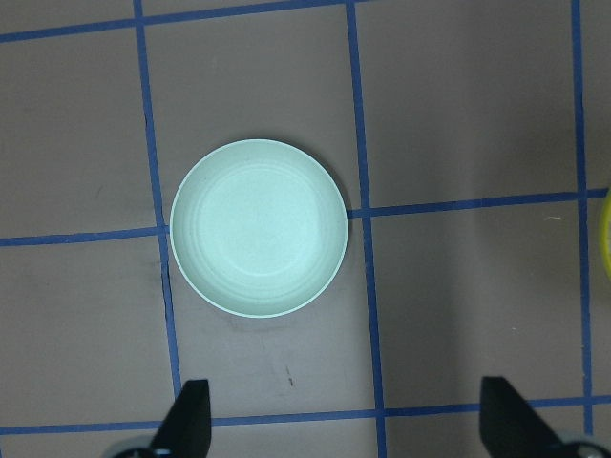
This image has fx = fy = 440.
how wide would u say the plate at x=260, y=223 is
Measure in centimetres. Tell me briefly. Roughly 19.9 centimeters.
